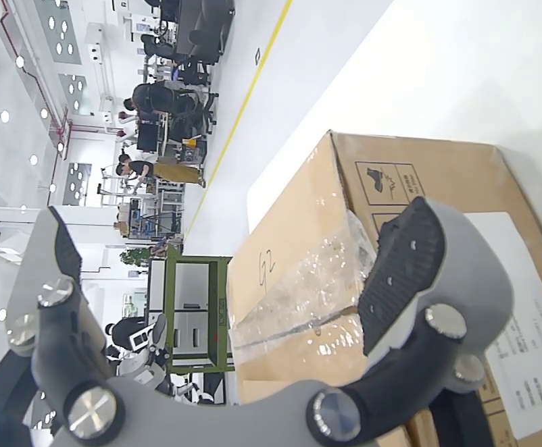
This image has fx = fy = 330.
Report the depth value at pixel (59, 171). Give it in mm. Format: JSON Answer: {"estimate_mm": 6177}
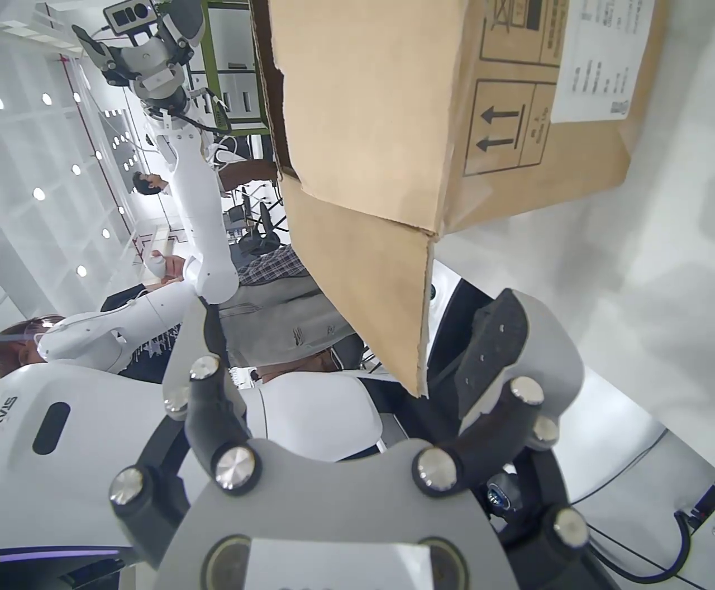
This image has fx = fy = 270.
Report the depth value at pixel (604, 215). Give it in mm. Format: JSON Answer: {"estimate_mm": 178}
